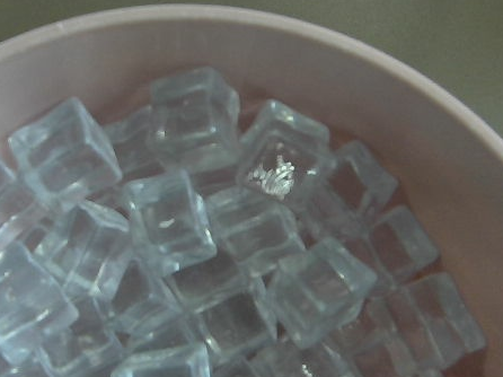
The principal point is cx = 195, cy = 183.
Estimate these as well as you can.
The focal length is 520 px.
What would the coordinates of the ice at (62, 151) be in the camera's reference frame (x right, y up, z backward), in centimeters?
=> (-3.8, 0.9, -15.0)
